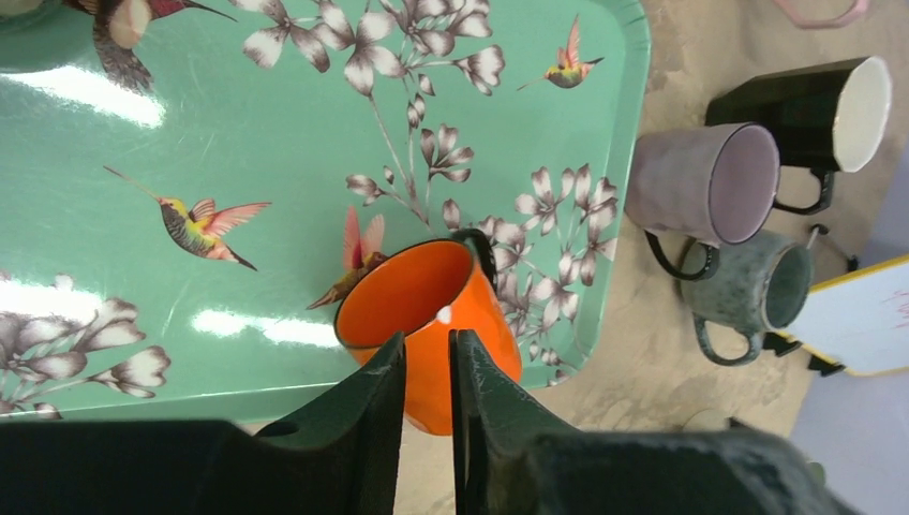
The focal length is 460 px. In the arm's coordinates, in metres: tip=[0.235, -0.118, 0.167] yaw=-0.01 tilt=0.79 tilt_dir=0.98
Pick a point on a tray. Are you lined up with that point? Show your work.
Tray: at (308, 109)
Going straight down, the gripper lands at: (324, 260)
Gap right in the image ≈ -0.006 m
Gap up in the image ≈ 0.087 m
Image right, in the arm's axes = (cos(yaw), sin(yaw)) = (cos(-0.01), sin(-0.01)) = (1.000, -0.010)
Image up, in the arm's axes = (-sin(yaw), cos(yaw)) = (0.010, 1.000)
Move = gap right × image right + gap up × image up = -0.006 × (1.000, -0.010) + 0.087 × (0.010, 1.000) = (-0.005, 0.087) m
New position = tip + move = (0.235, -0.118) + (-0.005, 0.087) = (0.230, -0.031) m
Distance to move = √((-0.005)² + 0.087²) = 0.087 m
Lined up (within 0.02 m)? 0.087 ≥ 0.02, so no
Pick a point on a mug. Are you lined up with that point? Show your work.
Mug: at (705, 168)
Going straight down, the gripper lands at: (324, 260)
Gap right in the image ≈ 0.245 m
Gap up in the image ≈ 0.057 m
Image right, in the arm's axes = (cos(yaw), sin(yaw)) = (cos(-0.01), sin(-0.01)) = (1.000, -0.010)
Image up, in the arm's axes = (-sin(yaw), cos(yaw)) = (0.010, 1.000)
Move = gap right × image right + gap up × image up = 0.245 × (1.000, -0.010) + 0.057 × (0.010, 1.000) = (0.246, 0.055) m
New position = tip + move = (0.235, -0.118) + (0.246, 0.055) = (0.481, -0.063) m
Distance to move = √(0.246² + 0.055²) = 0.252 m
Lined up (within 0.02 m)? 0.252 ≥ 0.02, so no
